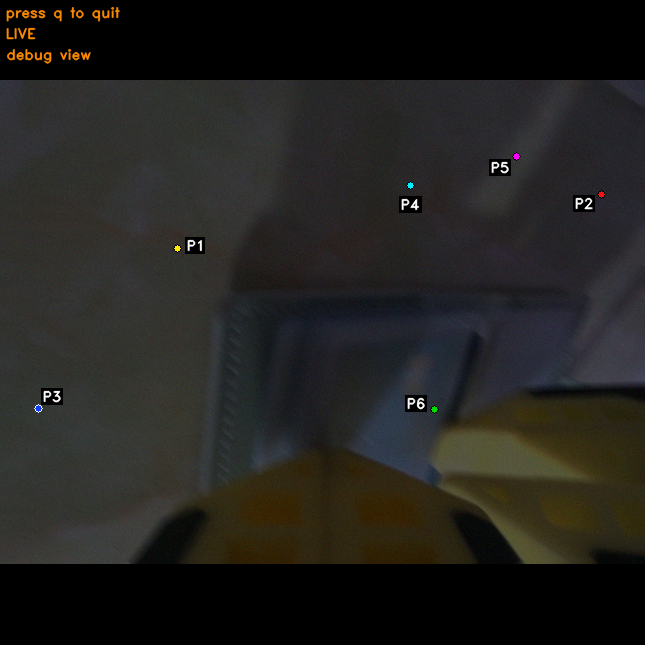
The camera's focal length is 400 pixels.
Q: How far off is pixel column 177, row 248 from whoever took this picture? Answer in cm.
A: 7.1
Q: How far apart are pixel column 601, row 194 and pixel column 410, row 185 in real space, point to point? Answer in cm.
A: 10.2
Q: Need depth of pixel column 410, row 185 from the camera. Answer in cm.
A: 9.6
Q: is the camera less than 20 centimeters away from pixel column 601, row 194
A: Yes
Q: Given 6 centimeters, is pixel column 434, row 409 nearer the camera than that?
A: No
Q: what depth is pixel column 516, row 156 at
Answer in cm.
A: 11.4
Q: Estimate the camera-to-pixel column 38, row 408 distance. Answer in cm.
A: 6.8
